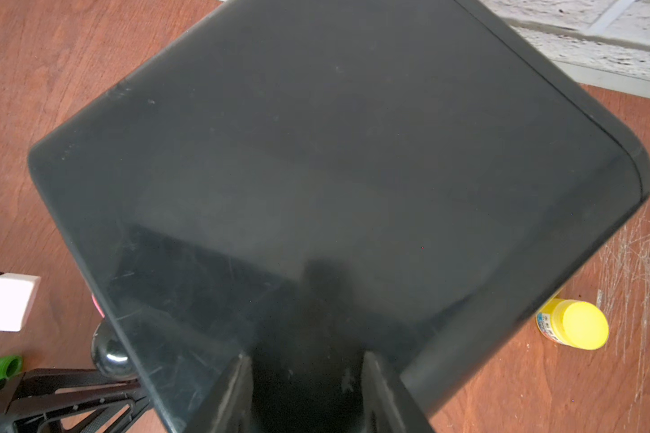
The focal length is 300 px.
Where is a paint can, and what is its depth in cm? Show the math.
Pixel: (572, 324)
Edges: (568, 345), (577, 300)
Apparent size = √((577 - 568)² + (345 - 300)²) = 46 px
Actual size ≈ 3.4 cm
Depth = focal length × actual size / apparent size = 300 × 3.4 / 46 = 22.2 cm
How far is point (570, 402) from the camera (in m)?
0.250
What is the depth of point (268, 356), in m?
0.095
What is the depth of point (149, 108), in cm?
13.8
